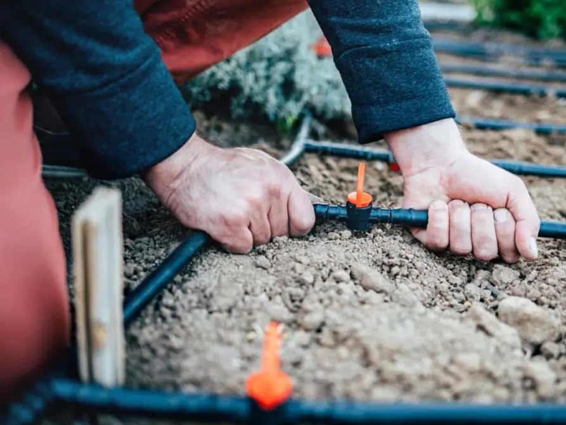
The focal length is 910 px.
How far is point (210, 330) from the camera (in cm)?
67.8
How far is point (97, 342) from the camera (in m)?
0.590
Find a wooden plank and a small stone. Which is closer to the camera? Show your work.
Wooden plank: at (100, 288), depth ≈ 57.1 cm
Small stone: at (530, 320), depth ≈ 71.1 cm
Depths: 57.1 < 71.1
Closer to the camera: wooden plank
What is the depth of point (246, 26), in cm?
91.4
